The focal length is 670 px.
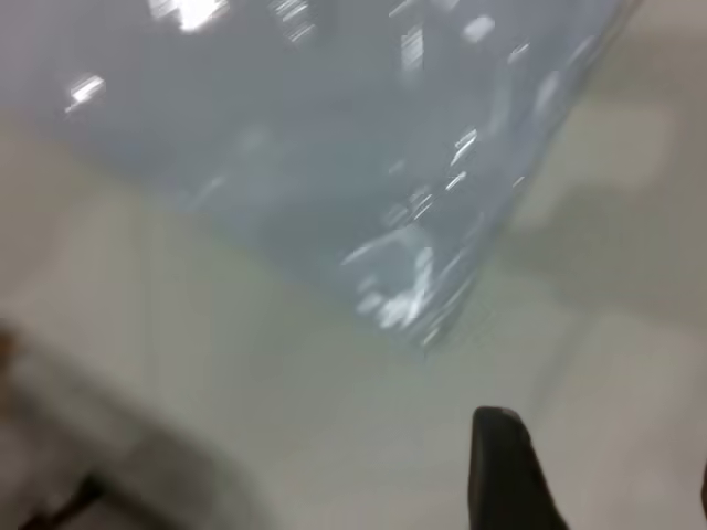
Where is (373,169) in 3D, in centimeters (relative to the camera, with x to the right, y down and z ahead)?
(1.3, -5.0, 33.0)

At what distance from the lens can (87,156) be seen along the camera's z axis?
0.370 meters

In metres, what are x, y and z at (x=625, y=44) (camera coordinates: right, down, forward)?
(0.117, -0.096, 0.286)

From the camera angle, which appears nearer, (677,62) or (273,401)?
(677,62)

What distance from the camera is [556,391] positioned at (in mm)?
337

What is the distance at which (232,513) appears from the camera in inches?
16.25

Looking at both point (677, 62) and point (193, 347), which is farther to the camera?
point (193, 347)

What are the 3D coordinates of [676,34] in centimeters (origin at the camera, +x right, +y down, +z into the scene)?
(13.6, -9.8, 28.0)

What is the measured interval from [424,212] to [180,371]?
17.5cm

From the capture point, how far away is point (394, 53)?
0.311 metres

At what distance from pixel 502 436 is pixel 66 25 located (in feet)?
1.094

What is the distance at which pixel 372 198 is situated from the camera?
0.334 m

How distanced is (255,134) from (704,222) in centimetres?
21.3

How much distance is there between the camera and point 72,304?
402 millimetres

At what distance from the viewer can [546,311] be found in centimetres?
32.7

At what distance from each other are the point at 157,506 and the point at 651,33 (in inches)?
14.93

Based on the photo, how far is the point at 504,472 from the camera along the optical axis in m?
0.098

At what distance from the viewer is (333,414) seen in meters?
0.376

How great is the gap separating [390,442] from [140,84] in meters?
0.232

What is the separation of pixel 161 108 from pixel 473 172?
163 mm
